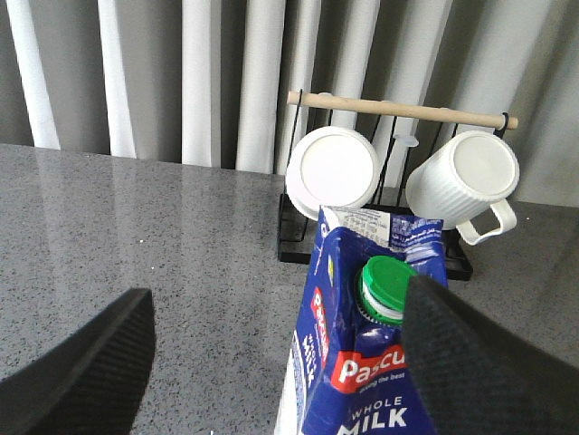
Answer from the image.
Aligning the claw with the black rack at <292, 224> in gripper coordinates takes 0.4 inches to the right and 6.1 inches down.
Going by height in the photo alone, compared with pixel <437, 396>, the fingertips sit higher.
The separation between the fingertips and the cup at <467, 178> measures 13.9 inches.
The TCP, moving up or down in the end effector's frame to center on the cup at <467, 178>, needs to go 2.3 inches down.
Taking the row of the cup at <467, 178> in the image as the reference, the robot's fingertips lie below it.
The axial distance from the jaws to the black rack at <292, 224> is 16.4 inches.
